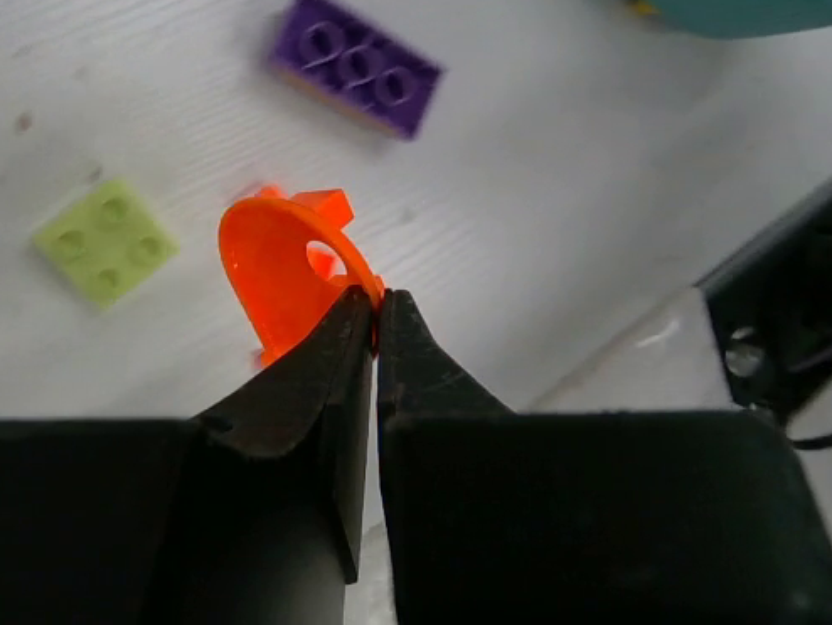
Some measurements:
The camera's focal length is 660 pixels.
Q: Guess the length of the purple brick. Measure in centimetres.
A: ~6.0 cm
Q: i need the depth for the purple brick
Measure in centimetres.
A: ~23.4 cm
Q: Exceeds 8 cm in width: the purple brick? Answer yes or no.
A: No
